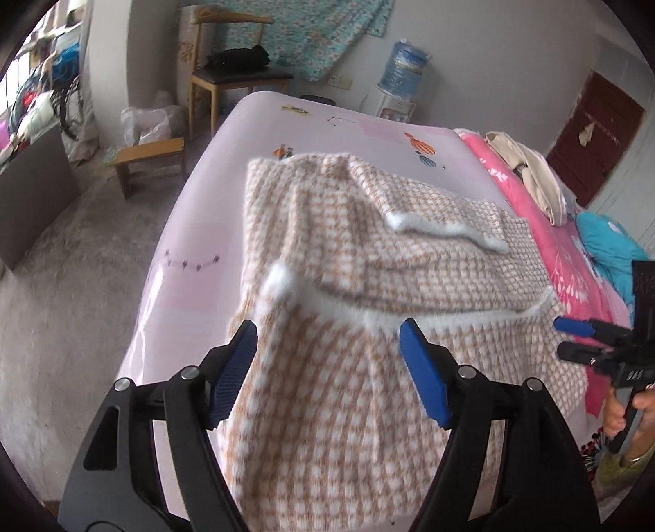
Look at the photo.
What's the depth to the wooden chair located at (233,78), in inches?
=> The camera is 30.1 in from the wooden chair located at (233,78).
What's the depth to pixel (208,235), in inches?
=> The camera is 8.8 in from pixel (208,235).
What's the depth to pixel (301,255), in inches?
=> The camera is 7.6 in from pixel (301,255).
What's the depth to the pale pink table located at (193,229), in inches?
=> The camera is 8.8 in from the pale pink table located at (193,229).
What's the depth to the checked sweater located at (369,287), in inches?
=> The camera is 7.8 in from the checked sweater located at (369,287).
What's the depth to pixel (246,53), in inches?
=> The camera is 31.6 in from pixel (246,53).
